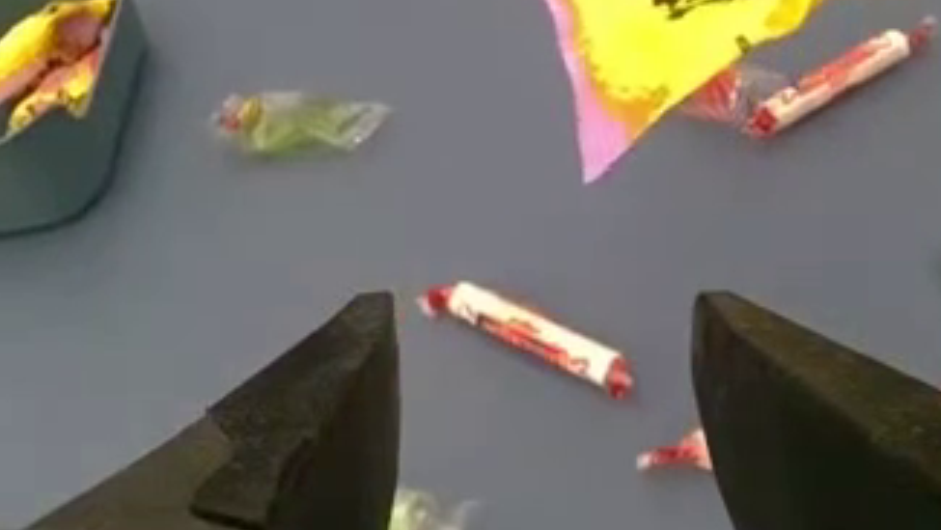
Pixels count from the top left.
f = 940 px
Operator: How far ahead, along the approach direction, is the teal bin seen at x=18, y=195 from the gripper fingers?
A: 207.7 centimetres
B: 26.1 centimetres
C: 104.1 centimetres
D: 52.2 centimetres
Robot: B
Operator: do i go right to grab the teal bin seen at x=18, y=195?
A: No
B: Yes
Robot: A
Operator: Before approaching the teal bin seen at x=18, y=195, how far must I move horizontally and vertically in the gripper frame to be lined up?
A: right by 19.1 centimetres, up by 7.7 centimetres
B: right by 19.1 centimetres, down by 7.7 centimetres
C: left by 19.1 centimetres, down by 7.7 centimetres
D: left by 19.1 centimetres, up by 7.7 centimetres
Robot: C
